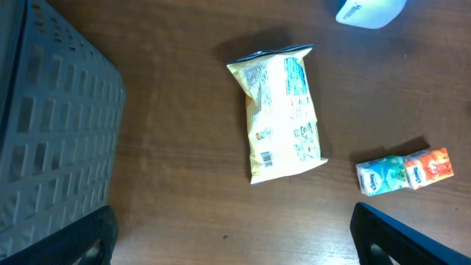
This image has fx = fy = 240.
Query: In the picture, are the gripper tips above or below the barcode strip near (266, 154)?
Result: In the picture, the gripper tips are below the barcode strip near (266, 154).
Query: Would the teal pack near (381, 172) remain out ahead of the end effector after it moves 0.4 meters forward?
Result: No.
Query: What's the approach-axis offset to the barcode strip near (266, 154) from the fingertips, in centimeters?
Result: About 26.2 centimeters.
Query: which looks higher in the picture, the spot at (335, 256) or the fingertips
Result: The fingertips are higher in the picture.
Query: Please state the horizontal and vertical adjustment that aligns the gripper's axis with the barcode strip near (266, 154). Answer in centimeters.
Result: Aligning the claw with the barcode strip near (266, 154) in the gripper's own frame takes 4.7 centimeters to the right and 12.9 centimeters down.
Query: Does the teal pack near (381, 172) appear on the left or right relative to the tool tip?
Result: That's right.
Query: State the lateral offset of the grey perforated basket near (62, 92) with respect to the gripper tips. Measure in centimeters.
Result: Roughly 15.7 centimeters to the left for the grey perforated basket near (62, 92).
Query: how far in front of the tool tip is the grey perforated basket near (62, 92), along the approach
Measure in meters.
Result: Looks like 0.137 meters.
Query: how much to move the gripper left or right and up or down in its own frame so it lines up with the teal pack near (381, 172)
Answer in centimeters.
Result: The sideways and vertical offset from the gripper's axis to the teal pack near (381, 172) is 24.2 centimeters to the right and 16.2 centimeters down.
